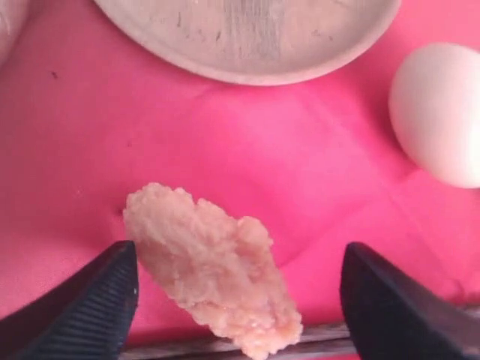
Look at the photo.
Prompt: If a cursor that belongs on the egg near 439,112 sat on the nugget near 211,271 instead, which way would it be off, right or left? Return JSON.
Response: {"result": "left"}

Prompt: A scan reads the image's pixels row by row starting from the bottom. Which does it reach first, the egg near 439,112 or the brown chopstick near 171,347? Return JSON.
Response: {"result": "the brown chopstick"}

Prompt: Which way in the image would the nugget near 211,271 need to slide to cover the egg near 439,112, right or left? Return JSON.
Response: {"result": "right"}

